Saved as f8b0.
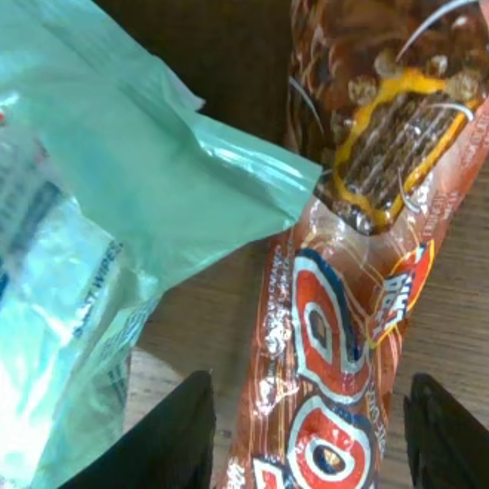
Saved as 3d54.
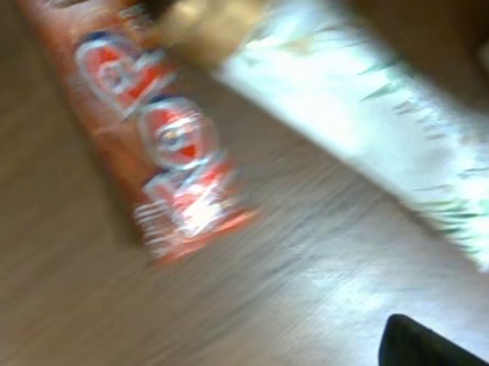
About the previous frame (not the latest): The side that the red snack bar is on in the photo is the right.
